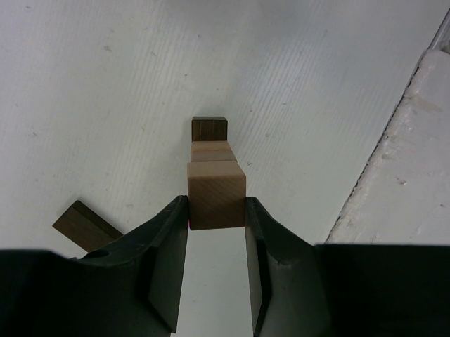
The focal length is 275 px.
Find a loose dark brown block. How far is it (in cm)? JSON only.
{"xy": [83, 224], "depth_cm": 25.8}
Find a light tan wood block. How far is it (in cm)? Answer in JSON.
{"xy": [217, 193], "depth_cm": 14.2}
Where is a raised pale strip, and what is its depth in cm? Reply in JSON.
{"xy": [415, 182], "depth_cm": 28.6}
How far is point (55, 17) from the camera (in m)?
0.220
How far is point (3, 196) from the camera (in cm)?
25.6
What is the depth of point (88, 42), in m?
0.227
